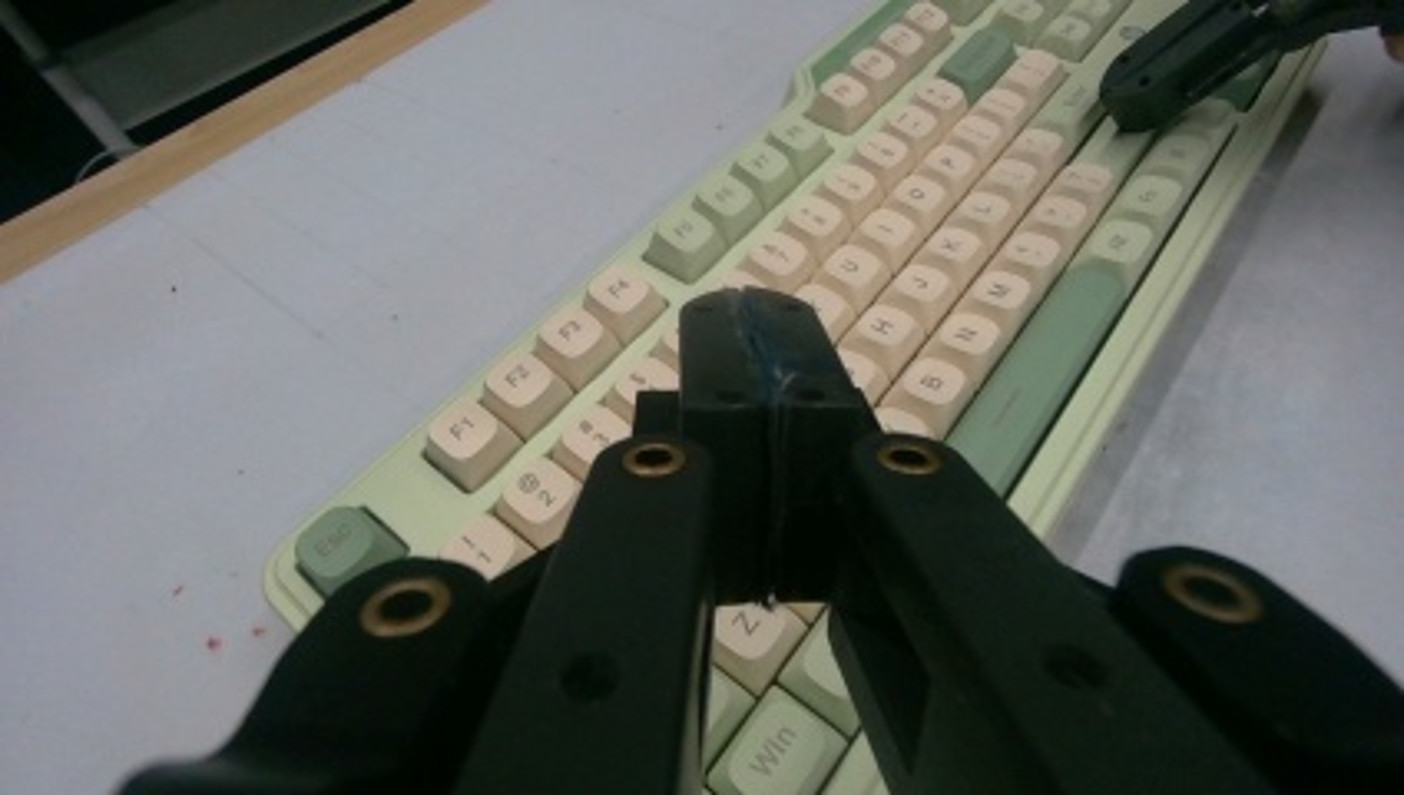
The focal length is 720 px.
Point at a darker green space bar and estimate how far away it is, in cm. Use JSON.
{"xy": [1008, 422], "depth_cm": 16.9}
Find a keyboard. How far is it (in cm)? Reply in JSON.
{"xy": [988, 230], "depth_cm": 20.8}
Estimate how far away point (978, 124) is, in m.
0.235
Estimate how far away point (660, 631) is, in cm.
5.6
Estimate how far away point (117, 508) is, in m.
0.222
